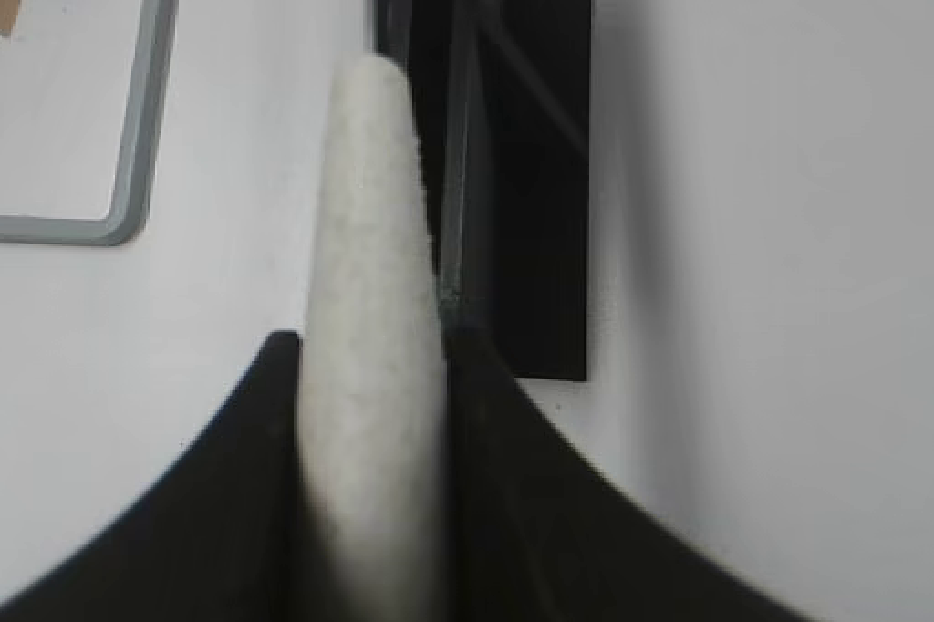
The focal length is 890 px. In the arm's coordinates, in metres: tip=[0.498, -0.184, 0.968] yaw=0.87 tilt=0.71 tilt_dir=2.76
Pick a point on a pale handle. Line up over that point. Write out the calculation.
Pale handle: at (374, 340)
Going straight down, the gripper lands at: (377, 402)
Gap right in the picture ≈ 0.005 m
Gap up in the picture ≈ 0.006 m
Picture right, in the arm's axes = (cos(yaw), sin(yaw)) = (cos(0.87), sin(0.87)) = (0.645, 0.764)
Picture up, in the arm's axes = (-sin(yaw), cos(yaw)) = (-0.764, 0.645)
Move = gap right × picture right + gap up × picture up = 0.005 × (0.645, 0.764) + 0.006 × (-0.764, 0.645) = (-0.001, 0.008) m
New position = tip + move = (0.498, -0.184) + (-0.001, 0.008) = (0.497, -0.176) m
Length of the move = √((-0.001)² + 0.008²) = 0.008 m
Already lined up (within 0.02 m)? 0.008 < 0.02, so yes
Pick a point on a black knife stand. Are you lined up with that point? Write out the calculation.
Black knife stand: at (482, 86)
Going straight down, the gripper lands at: (377, 402)
Gap right in the picture ≈ 0.005 m
Gap up in the picture ≈ 0.080 m
Picture right, in the arm's axes = (cos(yaw), sin(yaw)) = (cos(0.87), sin(0.87)) = (0.645, 0.764)
Picture up, in the arm's axes = (-sin(yaw), cos(yaw)) = (-0.764, 0.645)
Move = gap right × picture right + gap up × picture up = 0.005 × (0.645, 0.764) + 0.080 × (-0.764, 0.645) = (-0.058, 0.055) m
New position = tip + move = (0.498, -0.184) + (-0.058, 0.055) = (0.440, -0.129) m
Length of the move = √((-0.058)² + 0.055²) = 0.080 m
Lined up (within 0.02 m)? 0.080 ≥ 0.02, so no
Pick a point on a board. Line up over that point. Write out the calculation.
Board: at (75, 86)
Going straight down, the gripper lands at: (377, 402)
Gap right in the picture ≈ -0.166 m
Gap up in the picture ≈ 0.130 m
Picture right, in the arm's axes = (cos(yaw), sin(yaw)) = (cos(0.87), sin(0.87)) = (0.645, 0.764)
Picture up, in the arm's axes = (-sin(yaw), cos(yaw)) = (-0.764, 0.645)
Move = gap right × picture right + gap up × picture up = -0.166 × (0.645, 0.764) + 0.130 × (-0.764, 0.645) = (-0.206, -0.043) m
New position = tip + move = (0.498, -0.184) + (-0.206, -0.043) = (0.292, -0.227) m
Length of the move = √((-0.206)² + (-0.043)²) = 0.210 m
Already lined up (within 0.02 m)? 0.210 ≥ 0.02, so no
